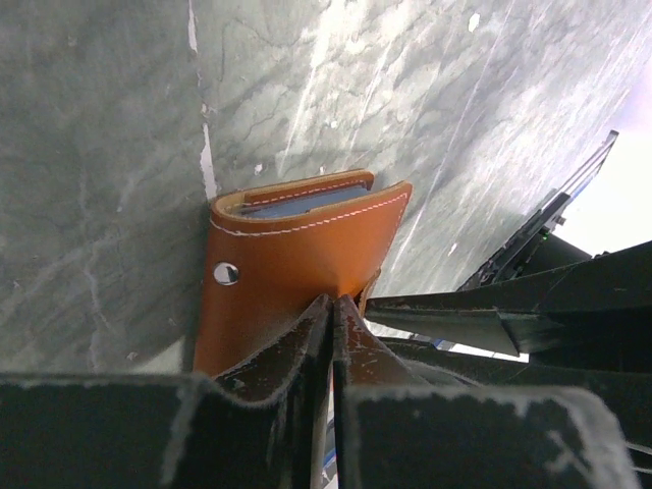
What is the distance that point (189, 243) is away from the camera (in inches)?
4.53

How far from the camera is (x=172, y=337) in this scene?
130mm

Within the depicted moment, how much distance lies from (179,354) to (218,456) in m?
0.10

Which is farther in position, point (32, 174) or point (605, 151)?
point (605, 151)

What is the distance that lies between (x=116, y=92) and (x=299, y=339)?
62 millimetres

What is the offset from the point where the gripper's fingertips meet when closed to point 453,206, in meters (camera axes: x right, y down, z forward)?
(0.072, -0.040, 0.100)

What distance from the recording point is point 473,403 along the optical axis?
1.28 inches

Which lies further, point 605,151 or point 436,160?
point 605,151

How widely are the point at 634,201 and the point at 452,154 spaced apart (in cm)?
59.4

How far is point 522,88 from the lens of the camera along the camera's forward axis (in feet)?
0.77

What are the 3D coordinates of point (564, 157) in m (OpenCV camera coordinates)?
(0.235, -0.086, 0.418)

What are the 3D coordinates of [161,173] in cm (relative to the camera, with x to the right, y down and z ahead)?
(-3.6, -1.5, 9.8)

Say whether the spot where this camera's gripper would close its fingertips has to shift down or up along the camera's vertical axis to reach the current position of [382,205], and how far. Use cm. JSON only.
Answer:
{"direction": "up", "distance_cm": 3.1}

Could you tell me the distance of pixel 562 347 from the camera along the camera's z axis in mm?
151

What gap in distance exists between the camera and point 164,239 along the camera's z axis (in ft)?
0.36

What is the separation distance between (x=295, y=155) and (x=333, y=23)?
3.6cm

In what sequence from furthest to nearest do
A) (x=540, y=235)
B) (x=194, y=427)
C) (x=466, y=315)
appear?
1. (x=540, y=235)
2. (x=466, y=315)
3. (x=194, y=427)

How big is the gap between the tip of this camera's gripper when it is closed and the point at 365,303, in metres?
0.02

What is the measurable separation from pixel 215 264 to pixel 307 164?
0.139 feet

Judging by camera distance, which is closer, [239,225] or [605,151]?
[239,225]

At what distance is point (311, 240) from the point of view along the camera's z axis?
0.12m

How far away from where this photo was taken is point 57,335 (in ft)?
0.33

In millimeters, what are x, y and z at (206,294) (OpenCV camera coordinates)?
(-32, 14, 121)

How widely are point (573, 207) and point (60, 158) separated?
71.2cm

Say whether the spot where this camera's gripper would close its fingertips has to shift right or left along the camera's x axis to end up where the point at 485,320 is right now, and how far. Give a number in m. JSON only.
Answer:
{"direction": "right", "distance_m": 0.053}

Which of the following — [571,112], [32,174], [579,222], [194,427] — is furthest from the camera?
[579,222]

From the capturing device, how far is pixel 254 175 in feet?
0.39
